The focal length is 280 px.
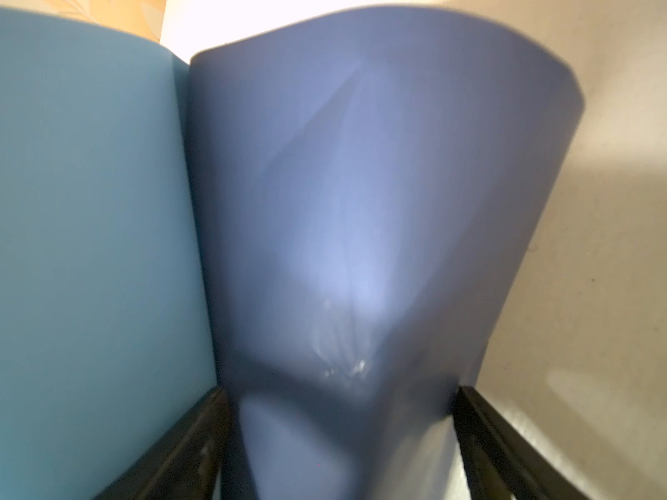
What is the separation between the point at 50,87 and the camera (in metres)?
0.063

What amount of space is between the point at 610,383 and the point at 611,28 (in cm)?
10.9

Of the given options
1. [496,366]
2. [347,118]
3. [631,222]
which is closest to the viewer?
[347,118]

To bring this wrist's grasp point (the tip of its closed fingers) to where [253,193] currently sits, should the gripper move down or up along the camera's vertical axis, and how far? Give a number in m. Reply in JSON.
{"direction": "up", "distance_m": 0.062}

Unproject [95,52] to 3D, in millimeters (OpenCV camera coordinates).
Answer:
(-58, -45, 70)

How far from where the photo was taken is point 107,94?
0.237 feet

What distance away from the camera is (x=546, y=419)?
96 mm

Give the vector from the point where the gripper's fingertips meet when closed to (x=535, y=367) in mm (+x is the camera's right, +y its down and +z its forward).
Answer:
(71, -8, 4)

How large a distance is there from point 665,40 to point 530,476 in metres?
0.123

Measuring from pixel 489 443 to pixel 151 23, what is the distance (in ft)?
2.609

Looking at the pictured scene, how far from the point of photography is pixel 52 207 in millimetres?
64

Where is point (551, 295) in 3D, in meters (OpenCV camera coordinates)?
(0.078, 0.015, 0.097)

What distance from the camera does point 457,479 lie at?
0.113 m

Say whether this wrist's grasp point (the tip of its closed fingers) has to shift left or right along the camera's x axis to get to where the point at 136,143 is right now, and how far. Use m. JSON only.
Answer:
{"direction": "left", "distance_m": 0.057}

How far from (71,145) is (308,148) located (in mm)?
55

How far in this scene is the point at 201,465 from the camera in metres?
0.069

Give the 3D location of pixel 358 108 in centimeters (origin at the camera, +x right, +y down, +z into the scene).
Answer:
(0.6, -3.0, 6.2)

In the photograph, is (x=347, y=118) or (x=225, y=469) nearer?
(x=347, y=118)

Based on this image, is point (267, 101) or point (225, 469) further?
point (225, 469)

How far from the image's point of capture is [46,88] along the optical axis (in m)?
0.063

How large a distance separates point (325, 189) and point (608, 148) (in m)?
0.097

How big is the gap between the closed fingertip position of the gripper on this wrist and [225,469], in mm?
44

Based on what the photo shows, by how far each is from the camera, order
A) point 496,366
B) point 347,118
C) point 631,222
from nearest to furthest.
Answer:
point 347,118, point 631,222, point 496,366

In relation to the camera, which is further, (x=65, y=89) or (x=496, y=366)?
(x=496, y=366)

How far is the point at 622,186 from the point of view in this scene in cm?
8.5

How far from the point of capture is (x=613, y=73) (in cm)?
8.7

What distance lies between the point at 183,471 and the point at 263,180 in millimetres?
64
